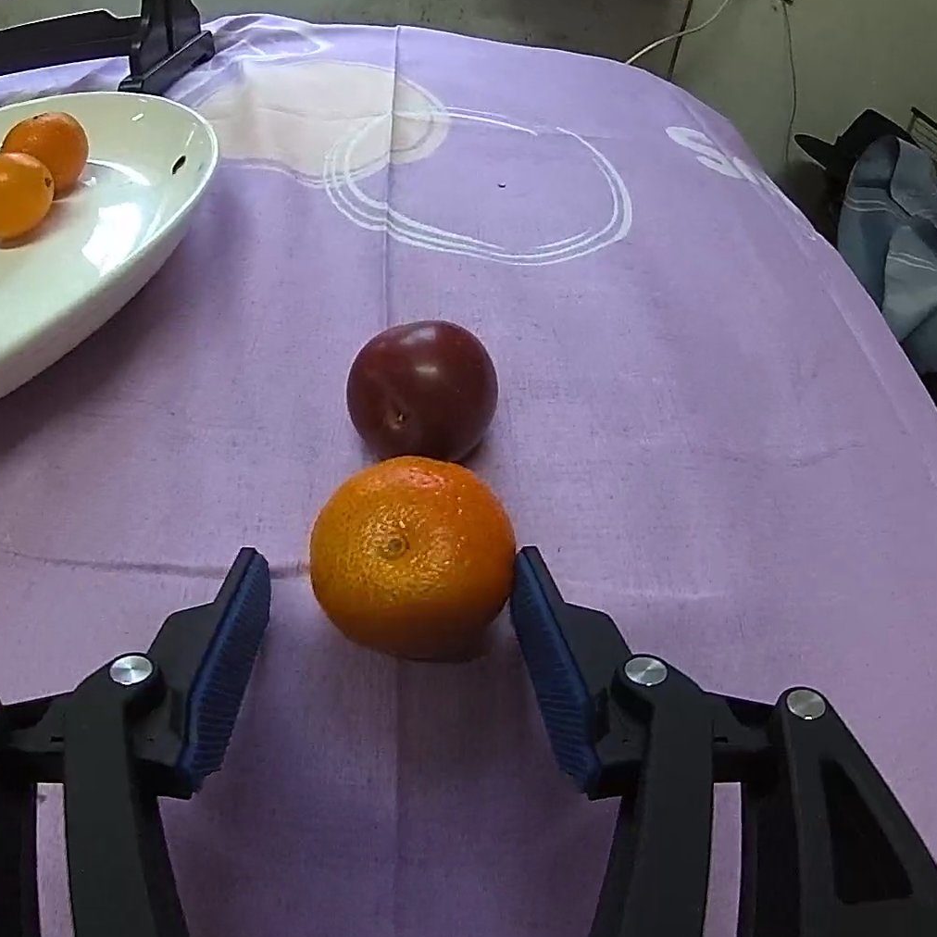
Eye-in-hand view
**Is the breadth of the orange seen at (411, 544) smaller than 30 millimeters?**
no

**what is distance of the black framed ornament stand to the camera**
308 millimeters

